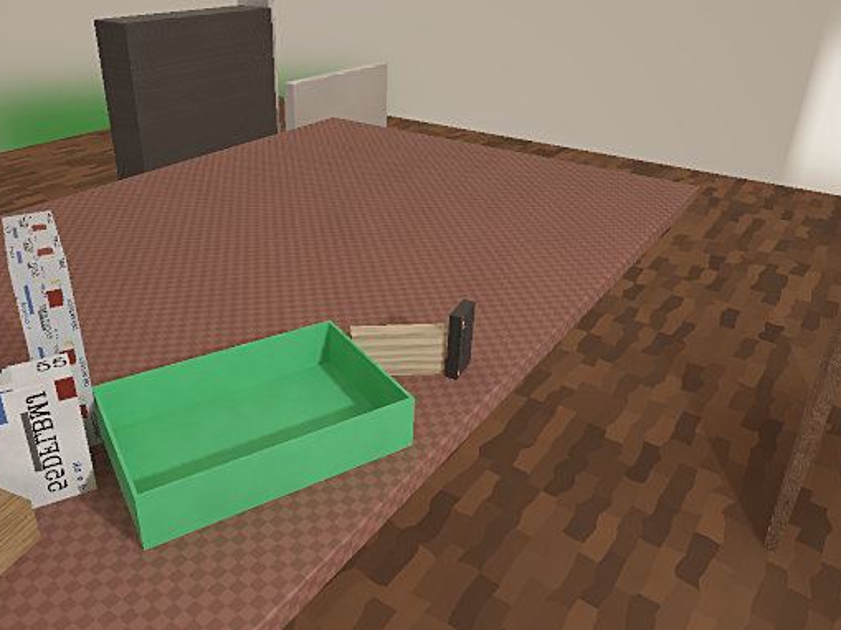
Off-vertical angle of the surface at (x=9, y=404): 0°
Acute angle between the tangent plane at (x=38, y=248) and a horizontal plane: 0°
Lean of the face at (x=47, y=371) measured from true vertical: 90°
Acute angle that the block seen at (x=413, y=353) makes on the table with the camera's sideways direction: 9°
